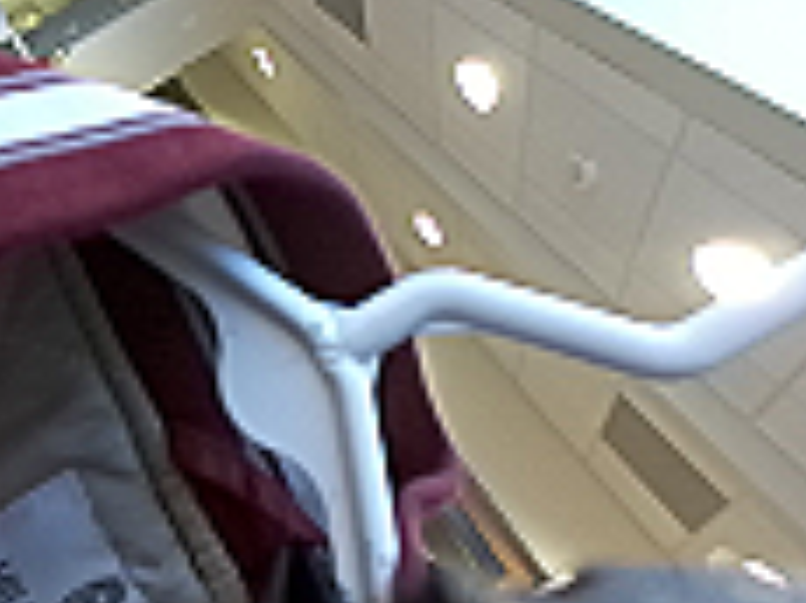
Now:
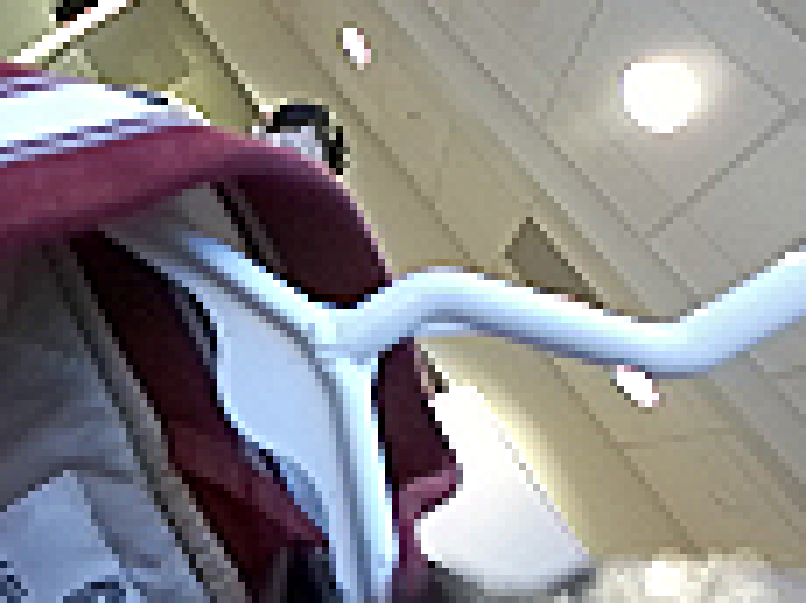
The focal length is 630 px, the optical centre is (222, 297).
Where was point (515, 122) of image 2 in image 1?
[591, 299]
